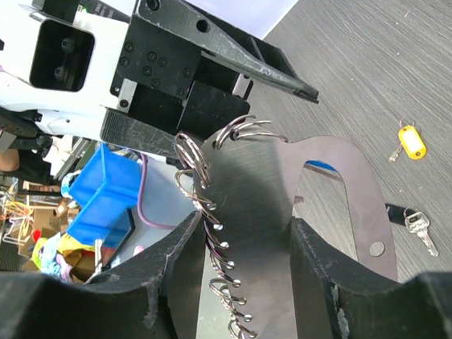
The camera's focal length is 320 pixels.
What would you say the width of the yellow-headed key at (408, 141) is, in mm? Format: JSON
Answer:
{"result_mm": 24}
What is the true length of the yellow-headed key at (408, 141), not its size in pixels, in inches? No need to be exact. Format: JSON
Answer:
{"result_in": 2}
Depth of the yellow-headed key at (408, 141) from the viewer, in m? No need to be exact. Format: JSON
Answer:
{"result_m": 0.40}
